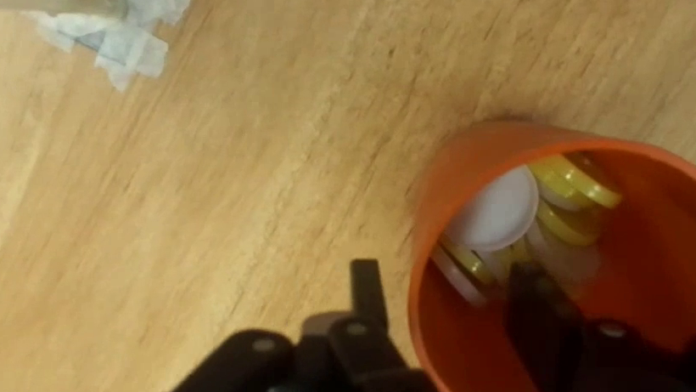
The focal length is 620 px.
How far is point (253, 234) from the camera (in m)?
0.228
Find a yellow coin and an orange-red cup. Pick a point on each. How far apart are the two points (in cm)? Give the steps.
Yellow coin: pixel (571, 225), depth ≈ 18.6 cm
Orange-red cup: pixel (670, 285), depth ≈ 16.6 cm
Difference across the image ≈ 2.4 cm
Depth difference = 18.6 − 16.6 = 2.0 cm
Total distance = √(difference across the image² + depth difference²) = √(2.4² + 2.0²) = 3.1 cm
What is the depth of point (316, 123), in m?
0.214
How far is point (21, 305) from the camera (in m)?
0.240
